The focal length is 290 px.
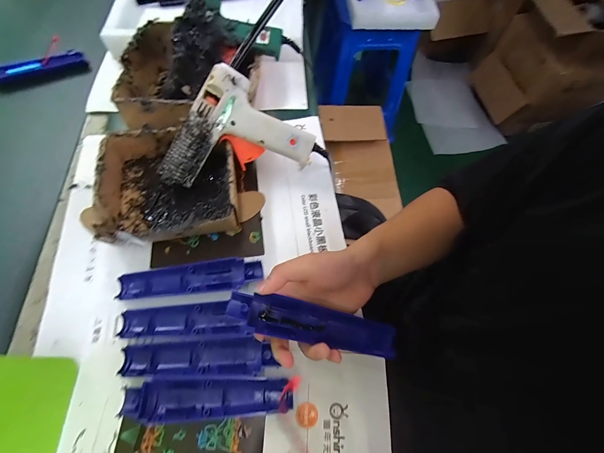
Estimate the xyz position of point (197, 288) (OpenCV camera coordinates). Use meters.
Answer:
(-0.125, 0.074, 0.344)

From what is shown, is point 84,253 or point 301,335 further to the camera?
point 84,253

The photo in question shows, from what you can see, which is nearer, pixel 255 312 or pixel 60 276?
pixel 255 312

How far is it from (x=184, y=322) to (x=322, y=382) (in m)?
0.169

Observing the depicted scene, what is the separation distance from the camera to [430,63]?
150.6 centimetres

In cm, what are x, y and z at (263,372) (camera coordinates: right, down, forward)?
(-4.1, 15.3, 30.2)

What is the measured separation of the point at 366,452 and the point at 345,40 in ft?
3.608

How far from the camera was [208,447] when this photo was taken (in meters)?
0.286

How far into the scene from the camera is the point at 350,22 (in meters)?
0.934

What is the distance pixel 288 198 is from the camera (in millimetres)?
414

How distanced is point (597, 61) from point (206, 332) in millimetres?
1551

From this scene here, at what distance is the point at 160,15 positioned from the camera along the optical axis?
0.572 meters

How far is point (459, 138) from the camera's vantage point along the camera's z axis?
1.339m

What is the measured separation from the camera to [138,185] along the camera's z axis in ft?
1.338

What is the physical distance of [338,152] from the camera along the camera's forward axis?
95.1 centimetres

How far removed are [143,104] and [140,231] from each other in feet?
0.553

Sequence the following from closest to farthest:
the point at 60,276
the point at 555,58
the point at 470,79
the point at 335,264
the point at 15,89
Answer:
the point at 335,264 → the point at 60,276 → the point at 15,89 → the point at 555,58 → the point at 470,79

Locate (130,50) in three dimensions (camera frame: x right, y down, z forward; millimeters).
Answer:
(-265, -273, 446)

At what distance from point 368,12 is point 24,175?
1.017 m

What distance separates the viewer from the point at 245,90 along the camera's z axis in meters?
0.365

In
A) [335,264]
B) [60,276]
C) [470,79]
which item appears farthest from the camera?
[470,79]

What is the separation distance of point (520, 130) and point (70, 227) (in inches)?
63.30
